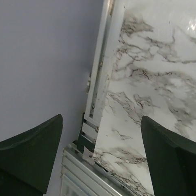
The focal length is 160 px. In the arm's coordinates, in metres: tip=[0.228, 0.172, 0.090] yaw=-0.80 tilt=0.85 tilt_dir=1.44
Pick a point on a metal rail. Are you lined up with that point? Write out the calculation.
Metal rail: at (99, 81)
Going straight down, the gripper lands at: (136, 102)
Offset right in the picture ~ -0.079 m
Offset up in the picture ~ 0.019 m
Picture right, in the arm's axes = (cos(yaw), sin(yaw)) = (cos(-0.80), sin(-0.80)) = (0.697, -0.717)
Picture up, in the arm's axes = (-sin(yaw), cos(yaw)) = (0.717, 0.697)
Move = offset right * picture right + offset up * picture up = -0.079 * (0.697, -0.717) + 0.019 * (0.717, 0.697) = (-0.041, 0.070) m
Goal = tip + move = (0.228, 0.172) + (-0.041, 0.070) = (0.187, 0.242) m
Distance to move = sqrt((-0.041)**2 + 0.070**2) = 0.081 m
Lined up (within 0.02 m)? 0.081 >= 0.02, so no
